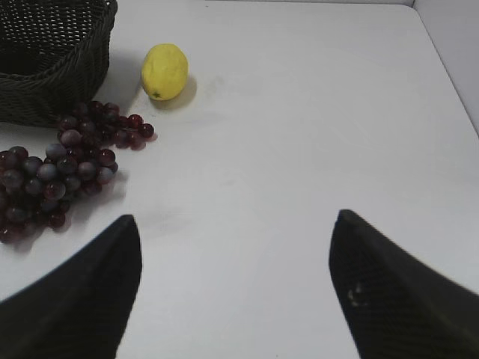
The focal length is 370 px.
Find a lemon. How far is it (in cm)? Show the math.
Position in the image: (165, 71)
Edge pixels: (165, 43), (165, 100)
Span in the image = 100 - 43 = 57 px
Real span: about 7.5 cm
Distance from the camera = focal length * real span / span in the image = 370 * 7.5 / 57 = 48.7 cm
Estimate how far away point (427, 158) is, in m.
0.43
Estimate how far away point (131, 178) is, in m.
0.43
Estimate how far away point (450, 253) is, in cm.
35.9
